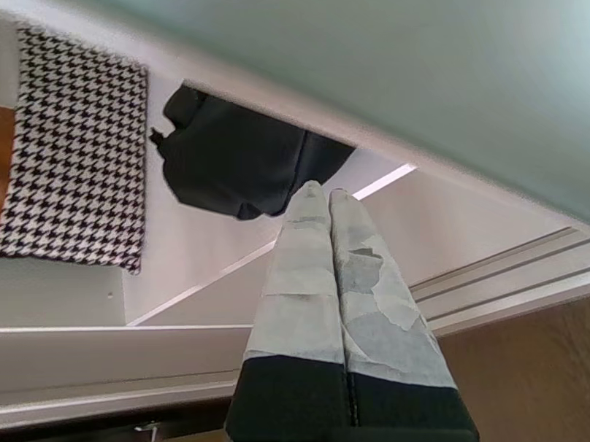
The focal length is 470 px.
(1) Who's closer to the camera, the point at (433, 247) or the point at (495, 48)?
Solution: the point at (495, 48)
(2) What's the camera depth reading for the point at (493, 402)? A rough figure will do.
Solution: 86 cm
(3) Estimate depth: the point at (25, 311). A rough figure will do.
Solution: 69 cm
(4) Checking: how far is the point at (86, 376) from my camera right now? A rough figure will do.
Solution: 74 cm
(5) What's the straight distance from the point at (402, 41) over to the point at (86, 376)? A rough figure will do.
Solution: 75 cm
